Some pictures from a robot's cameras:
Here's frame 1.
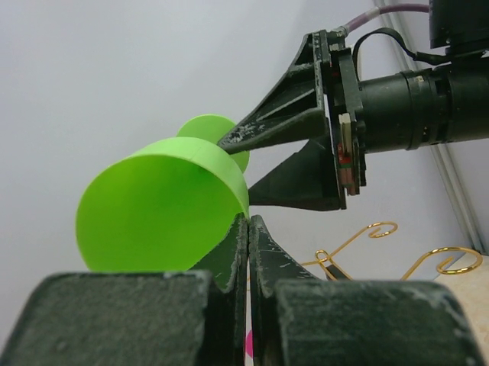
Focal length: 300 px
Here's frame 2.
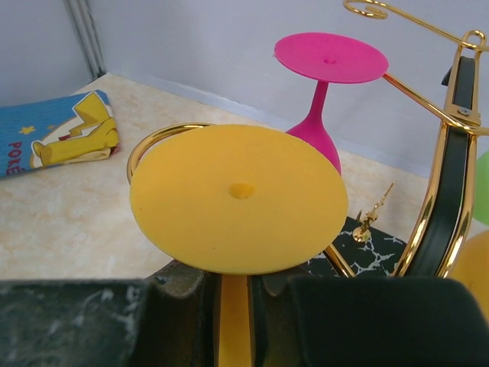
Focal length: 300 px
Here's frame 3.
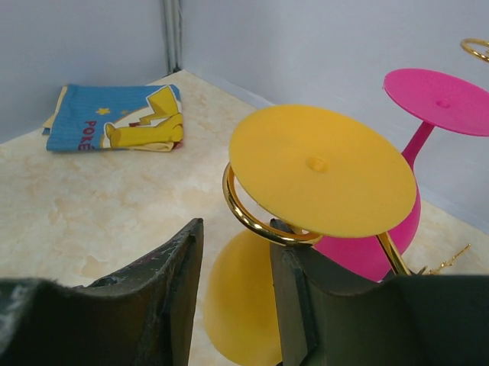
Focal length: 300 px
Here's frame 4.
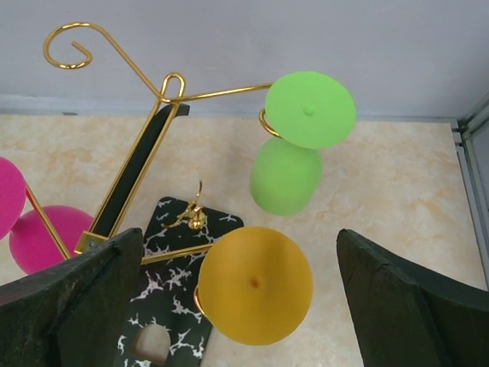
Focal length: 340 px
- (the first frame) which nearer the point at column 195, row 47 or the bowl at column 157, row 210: the bowl at column 157, row 210
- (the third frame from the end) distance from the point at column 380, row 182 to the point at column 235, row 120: 12.3 inches
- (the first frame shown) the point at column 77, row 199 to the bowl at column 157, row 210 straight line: 15.5 inches
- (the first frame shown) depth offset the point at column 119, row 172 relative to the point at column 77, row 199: -13.8 inches
